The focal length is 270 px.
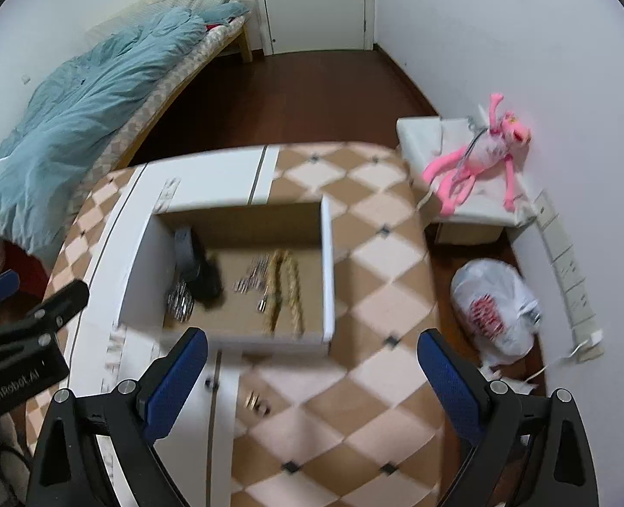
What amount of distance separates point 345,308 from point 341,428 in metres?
0.112

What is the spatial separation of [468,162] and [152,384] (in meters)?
0.810

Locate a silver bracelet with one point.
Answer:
(180, 301)

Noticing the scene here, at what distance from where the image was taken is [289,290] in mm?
250

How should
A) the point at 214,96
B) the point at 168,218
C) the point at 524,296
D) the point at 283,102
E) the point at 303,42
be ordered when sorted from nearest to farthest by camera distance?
the point at 168,218
the point at 524,296
the point at 283,102
the point at 214,96
the point at 303,42

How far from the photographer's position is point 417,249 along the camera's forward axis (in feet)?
0.884

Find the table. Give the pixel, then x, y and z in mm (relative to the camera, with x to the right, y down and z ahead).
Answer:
(379, 398), at (58, 125, 199)

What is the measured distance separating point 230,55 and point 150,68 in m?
1.635

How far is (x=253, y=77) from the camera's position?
152.9 cm

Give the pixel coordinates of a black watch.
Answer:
[200, 270]

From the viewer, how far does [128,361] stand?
22.2 centimetres

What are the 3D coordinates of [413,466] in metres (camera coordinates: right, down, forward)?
(0.088, 0.184, 0.162)

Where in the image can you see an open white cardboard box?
(329, 264)

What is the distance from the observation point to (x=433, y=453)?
166 mm

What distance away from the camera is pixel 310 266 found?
26.7 cm

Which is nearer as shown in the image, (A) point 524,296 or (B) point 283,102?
(A) point 524,296

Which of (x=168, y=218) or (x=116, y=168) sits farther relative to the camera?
(x=116, y=168)

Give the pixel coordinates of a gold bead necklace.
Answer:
(286, 288)

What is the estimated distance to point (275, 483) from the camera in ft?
0.535

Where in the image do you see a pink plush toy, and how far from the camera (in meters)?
(482, 154), 0.593 meters

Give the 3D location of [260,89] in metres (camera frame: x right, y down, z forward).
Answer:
(-0.319, -1.005, 1.392)

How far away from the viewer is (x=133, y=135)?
547 mm

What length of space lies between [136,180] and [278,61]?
6.245 ft
